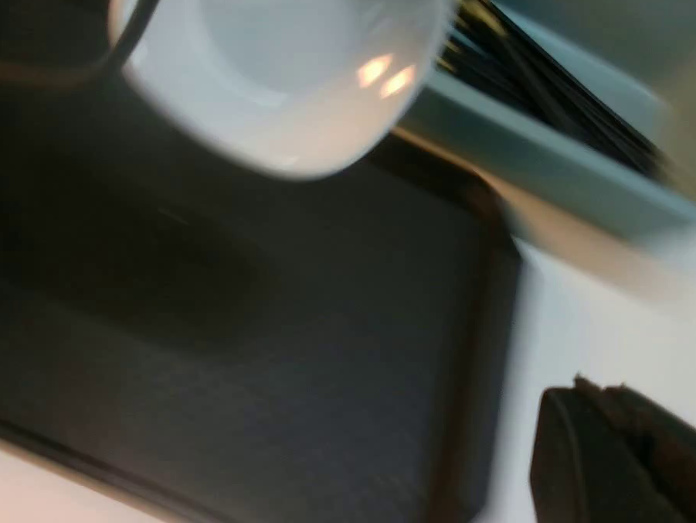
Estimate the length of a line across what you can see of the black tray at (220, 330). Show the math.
Actual size ≈ 22.9 cm
Edges: (119, 487), (192, 143)
Size in pixels = √((192 - 119)² + (487 - 143)²) = 352 px
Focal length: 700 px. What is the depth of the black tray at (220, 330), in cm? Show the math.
Distance = focal length · actual size / size in pixels = 700 · 22.9 / 352 = 45.5 cm
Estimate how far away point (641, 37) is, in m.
0.605
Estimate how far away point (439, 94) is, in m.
0.462
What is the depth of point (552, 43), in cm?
63.3
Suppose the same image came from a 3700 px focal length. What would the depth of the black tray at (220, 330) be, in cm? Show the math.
Distance = focal length · actual size / size in pixels = 3700 · 22.9 / 352 = 240.7 cm
